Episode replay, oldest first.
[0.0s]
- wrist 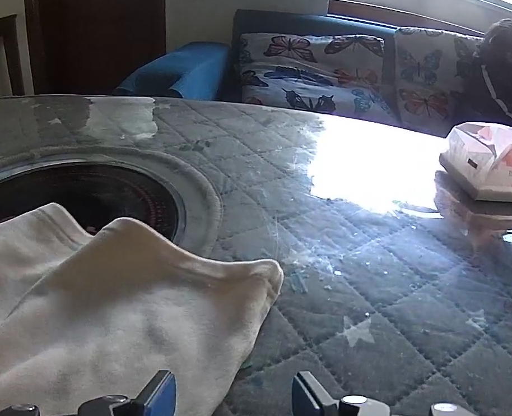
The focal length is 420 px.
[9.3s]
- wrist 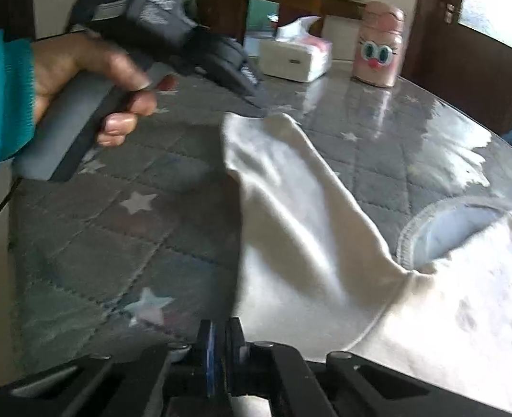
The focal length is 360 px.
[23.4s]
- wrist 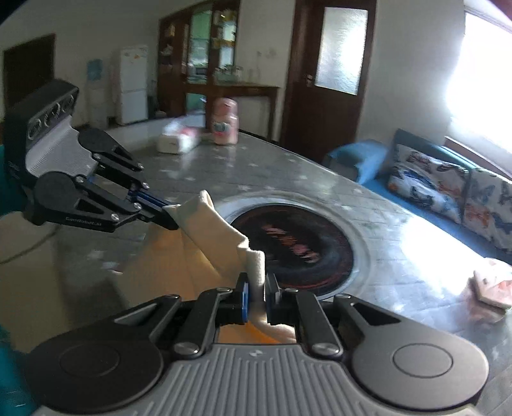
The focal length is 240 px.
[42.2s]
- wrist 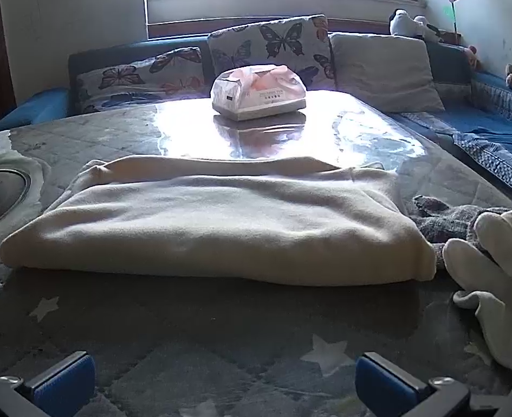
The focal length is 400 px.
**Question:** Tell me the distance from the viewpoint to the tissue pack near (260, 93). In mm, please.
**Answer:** 544 millimetres.

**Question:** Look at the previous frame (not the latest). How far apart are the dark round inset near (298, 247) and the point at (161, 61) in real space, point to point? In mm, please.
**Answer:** 4566 millimetres.

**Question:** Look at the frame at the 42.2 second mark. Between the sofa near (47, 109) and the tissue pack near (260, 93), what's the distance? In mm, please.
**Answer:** 1224 millimetres.

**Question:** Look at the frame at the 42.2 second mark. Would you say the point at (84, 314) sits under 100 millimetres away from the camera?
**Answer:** No.

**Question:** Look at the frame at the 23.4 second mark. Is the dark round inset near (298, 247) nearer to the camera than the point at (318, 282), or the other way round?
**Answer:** The point at (318, 282).

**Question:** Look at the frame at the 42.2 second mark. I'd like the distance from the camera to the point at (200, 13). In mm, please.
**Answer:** 2420 millimetres.

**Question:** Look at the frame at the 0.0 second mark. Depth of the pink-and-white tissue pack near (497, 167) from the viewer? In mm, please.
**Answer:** 363 millimetres.

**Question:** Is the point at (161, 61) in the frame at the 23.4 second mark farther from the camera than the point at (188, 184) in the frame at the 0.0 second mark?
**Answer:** Yes.

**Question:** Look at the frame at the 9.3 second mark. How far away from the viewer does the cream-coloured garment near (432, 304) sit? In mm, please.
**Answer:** 187 millimetres.

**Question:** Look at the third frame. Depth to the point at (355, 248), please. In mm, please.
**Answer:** 390 millimetres.

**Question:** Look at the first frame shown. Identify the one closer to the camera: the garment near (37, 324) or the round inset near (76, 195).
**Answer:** The garment.

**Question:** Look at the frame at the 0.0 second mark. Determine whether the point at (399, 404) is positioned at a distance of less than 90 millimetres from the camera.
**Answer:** No.

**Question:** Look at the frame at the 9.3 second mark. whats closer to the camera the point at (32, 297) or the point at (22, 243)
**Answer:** The point at (32, 297).

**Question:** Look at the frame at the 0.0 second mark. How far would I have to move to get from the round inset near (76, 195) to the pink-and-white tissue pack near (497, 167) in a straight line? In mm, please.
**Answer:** 396 millimetres.

